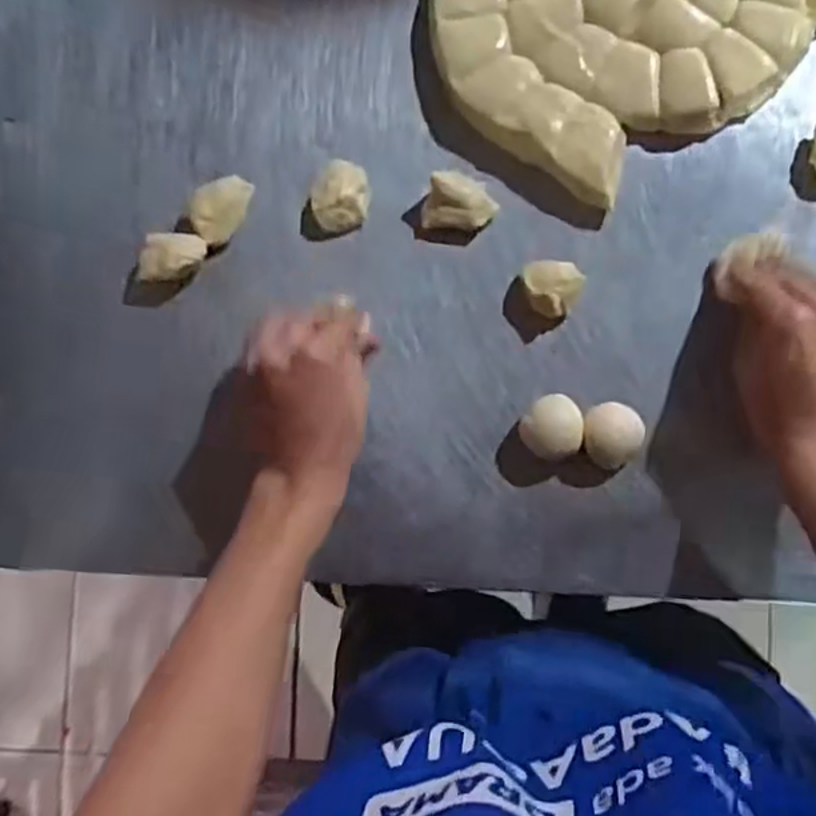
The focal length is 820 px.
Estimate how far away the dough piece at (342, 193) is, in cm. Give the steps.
Endpoints: (338, 159), (338, 236)
Real span ≈ 5.4 cm
Span in the image = 236 - 159 = 77 px
Distance from the camera = focal length · real span / span in the image = 820 · 5.4 / 77 = 57.5 cm
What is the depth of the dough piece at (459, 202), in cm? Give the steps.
Endpoints: (421, 206), (499, 206)
Real span ≈ 5.4 cm
Span in the image = 499 - 421 = 78 px
Distance from the camera = focal length · real span / span in the image = 820 · 5.4 / 78 = 56.8 cm
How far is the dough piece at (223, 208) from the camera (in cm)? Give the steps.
Endpoints: (240, 176), (196, 235)
Real span ≈ 5.0 cm
Span in the image = √((240 - 196)² + (235 - 176)²) = 74 px
Distance from the camera = focal length · real span / span in the image = 820 · 5.0 / 74 = 55.4 cm
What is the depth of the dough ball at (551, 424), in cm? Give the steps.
Endpoints: (551, 394), (551, 463)
Real span ≈ 4.7 cm
Span in the image = 463 - 394 = 69 px
Distance from the camera = focal length · real span / span in the image = 820 · 4.7 / 69 = 55.9 cm
